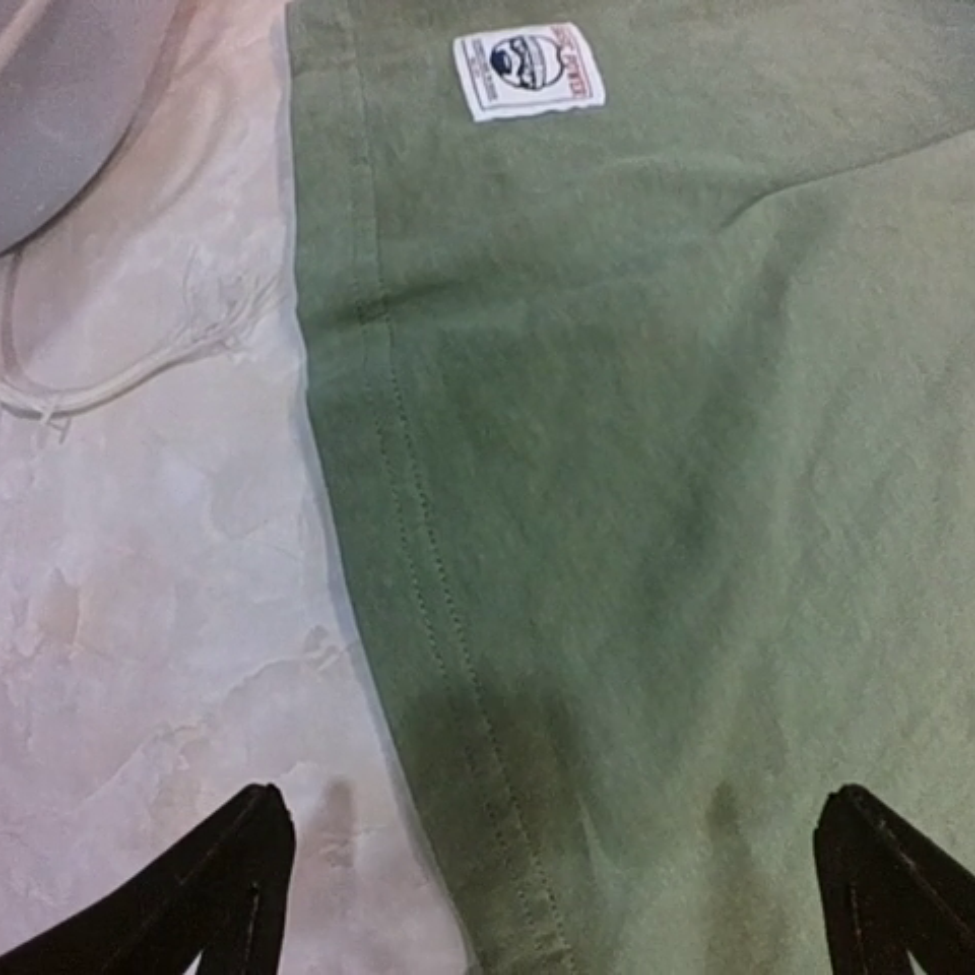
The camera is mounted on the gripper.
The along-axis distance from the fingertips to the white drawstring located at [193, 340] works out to 4.2 in.
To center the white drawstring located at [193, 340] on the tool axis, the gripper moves 3.8 in to the left and 2.0 in up.
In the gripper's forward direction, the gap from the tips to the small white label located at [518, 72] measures 6.3 in.
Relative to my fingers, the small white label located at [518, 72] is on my left.
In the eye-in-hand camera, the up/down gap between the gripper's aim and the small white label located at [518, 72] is 4.8 in up.
